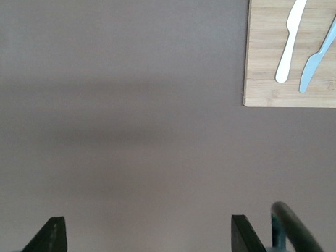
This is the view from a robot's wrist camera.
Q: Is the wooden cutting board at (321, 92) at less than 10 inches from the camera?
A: No.
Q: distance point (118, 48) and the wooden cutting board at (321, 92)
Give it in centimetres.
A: Roughly 40.6 centimetres.
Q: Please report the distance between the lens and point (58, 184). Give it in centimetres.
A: Roughly 62.4 centimetres.
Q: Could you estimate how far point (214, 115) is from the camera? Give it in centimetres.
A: Roughly 57.5 centimetres.
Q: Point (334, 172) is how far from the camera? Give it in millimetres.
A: Roughly 600 millimetres.
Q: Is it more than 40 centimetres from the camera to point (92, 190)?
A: Yes.
